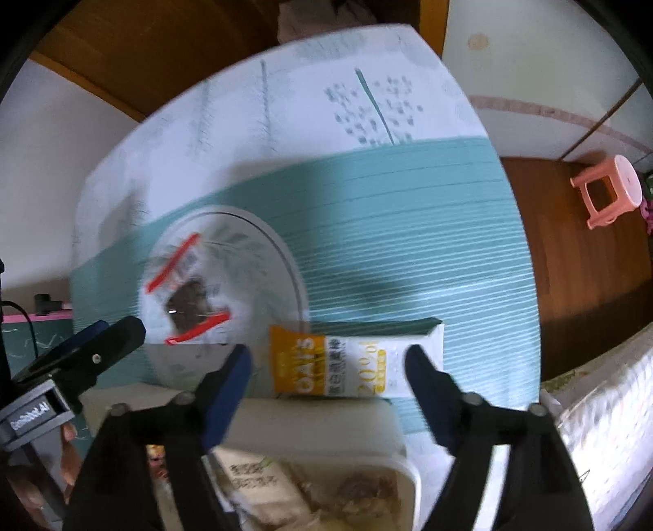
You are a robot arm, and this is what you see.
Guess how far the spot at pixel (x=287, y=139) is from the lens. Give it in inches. The camera is 7.7 inches from the spot at pixel (x=287, y=139).
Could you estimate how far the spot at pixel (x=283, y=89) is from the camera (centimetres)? Maybe 20.2 centimetres.
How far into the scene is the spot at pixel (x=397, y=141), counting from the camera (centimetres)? About 17.6 centimetres.
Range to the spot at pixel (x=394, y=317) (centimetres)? 17.2 centimetres or so.
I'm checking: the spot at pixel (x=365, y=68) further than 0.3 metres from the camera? No.
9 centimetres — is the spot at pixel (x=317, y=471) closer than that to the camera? No.
